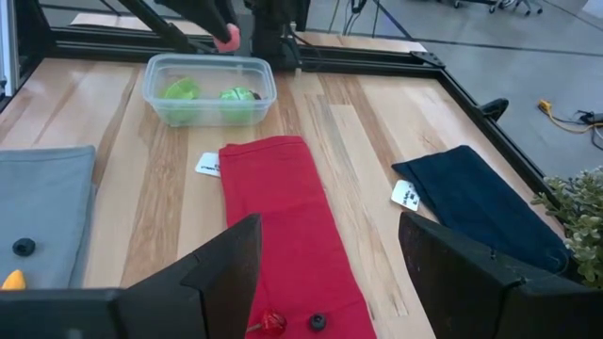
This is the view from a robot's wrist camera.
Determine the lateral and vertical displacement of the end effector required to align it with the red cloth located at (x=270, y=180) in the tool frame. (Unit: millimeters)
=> 49 millimeters to the left and 85 millimeters down.
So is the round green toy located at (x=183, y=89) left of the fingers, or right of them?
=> Left.
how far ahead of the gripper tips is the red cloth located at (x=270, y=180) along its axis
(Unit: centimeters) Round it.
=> Roughly 25 centimeters.
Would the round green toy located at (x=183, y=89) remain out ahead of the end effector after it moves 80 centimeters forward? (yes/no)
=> No.
